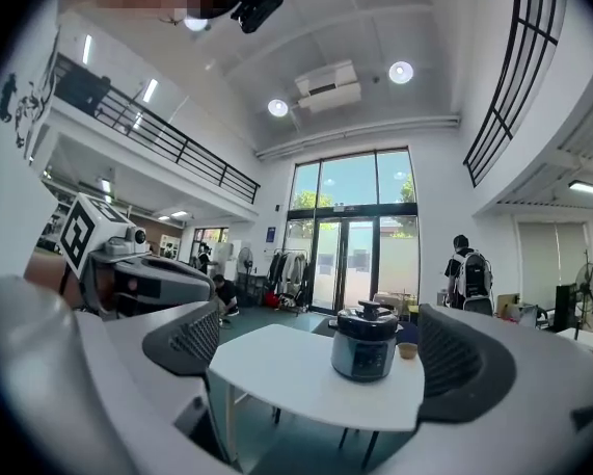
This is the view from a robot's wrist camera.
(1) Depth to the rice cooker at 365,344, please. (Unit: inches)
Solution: 20.2
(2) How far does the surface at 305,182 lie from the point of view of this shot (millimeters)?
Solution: 5755
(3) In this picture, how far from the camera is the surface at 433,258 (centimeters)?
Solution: 299.0
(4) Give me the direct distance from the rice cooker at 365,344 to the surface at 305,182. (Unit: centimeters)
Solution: 581.2
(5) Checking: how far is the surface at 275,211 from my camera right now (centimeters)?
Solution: 567.1
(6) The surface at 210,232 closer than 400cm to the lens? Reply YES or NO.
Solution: NO
